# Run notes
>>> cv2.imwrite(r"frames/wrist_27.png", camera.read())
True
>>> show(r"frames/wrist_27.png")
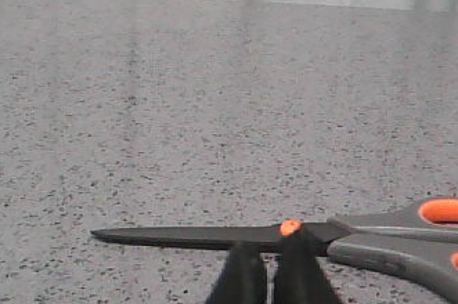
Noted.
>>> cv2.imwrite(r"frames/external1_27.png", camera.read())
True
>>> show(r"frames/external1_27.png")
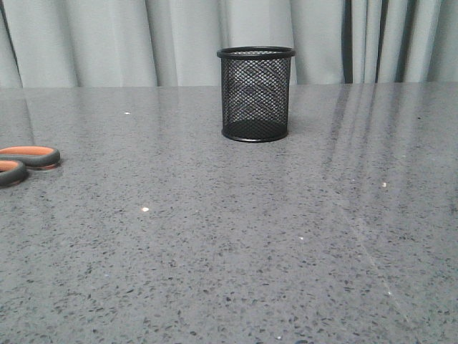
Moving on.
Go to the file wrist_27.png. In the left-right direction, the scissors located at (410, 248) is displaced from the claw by 57 millimeters to the right.
